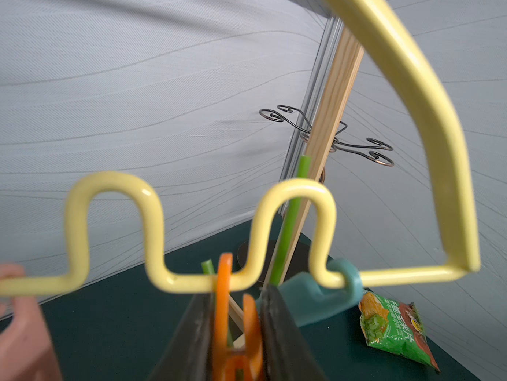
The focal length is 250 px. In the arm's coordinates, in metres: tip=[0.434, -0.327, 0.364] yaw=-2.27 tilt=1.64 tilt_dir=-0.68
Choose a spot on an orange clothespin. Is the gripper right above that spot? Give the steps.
Orange clothespin: pixel (223, 277)
Going straight down, the gripper lands at: (239, 300)
Offset right in the image ≈ -0.008 m
Offset up in the image ≈ -0.003 m
Image right, in the arm's axes = (cos(yaw), sin(yaw)) = (cos(-2.27), sin(-2.27)) = (-0.644, -0.765)
Image up, in the arm's axes = (-sin(yaw), cos(yaw)) = (0.765, -0.644)
Move = offset right × image right + offset up × image up = -0.008 × (-0.644, -0.765) + (-0.003) × (0.765, -0.644) = (0.003, 0.008) m
New position = tip + move = (0.434, -0.327) + (0.003, 0.008) = (0.437, -0.319) m
Length of the move = √(0.003² + 0.008²) = 0.009 m
Lined up (within 0.02 m)? 0.009 < 0.02, so yes
